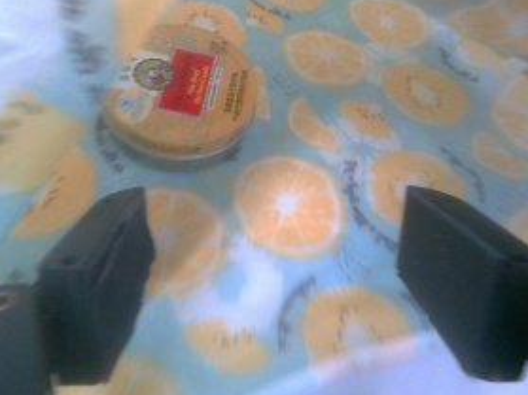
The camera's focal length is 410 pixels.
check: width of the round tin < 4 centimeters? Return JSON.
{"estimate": false}
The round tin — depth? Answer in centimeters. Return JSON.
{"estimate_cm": 18.3}
